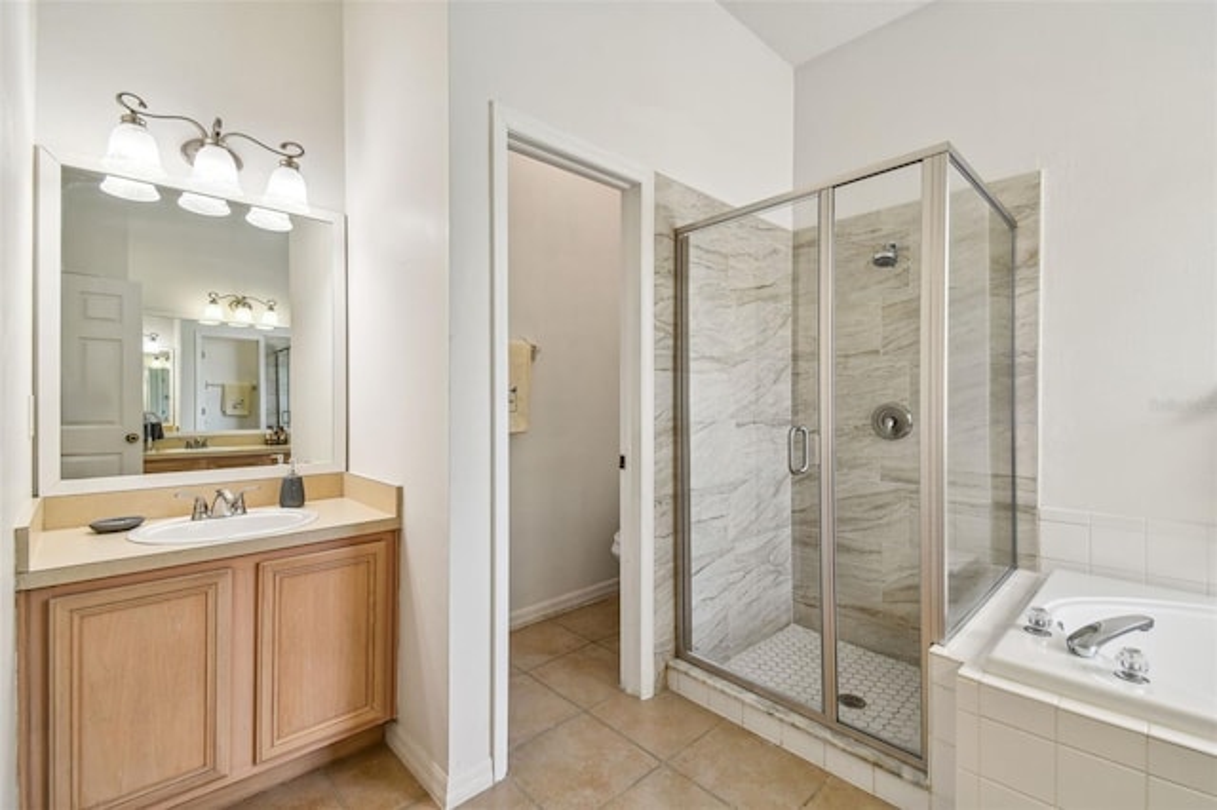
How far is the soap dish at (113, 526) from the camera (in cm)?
162.5
